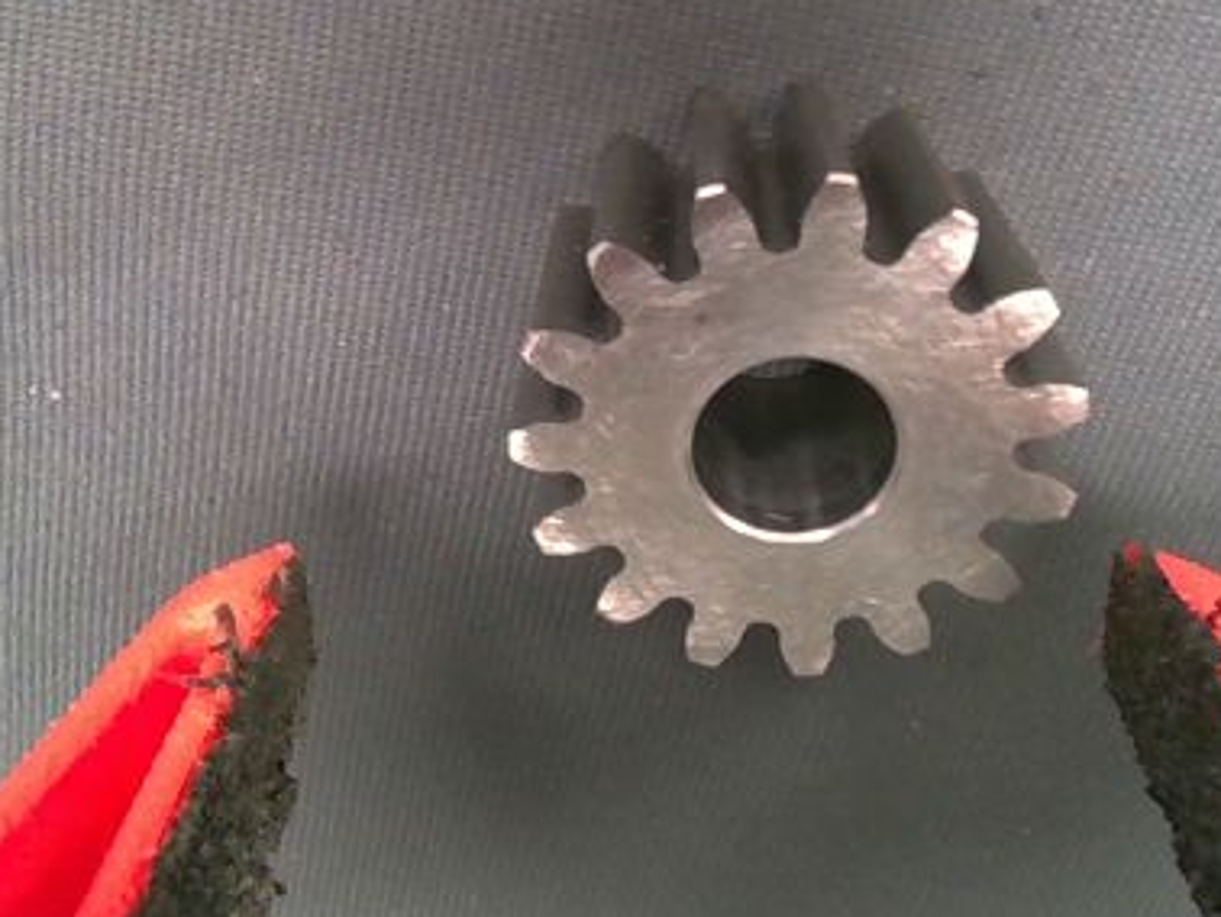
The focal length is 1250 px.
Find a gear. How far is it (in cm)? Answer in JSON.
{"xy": [799, 418], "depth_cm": 10.3}
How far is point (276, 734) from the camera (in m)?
0.09
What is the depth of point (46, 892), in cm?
6.7
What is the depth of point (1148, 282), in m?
0.11
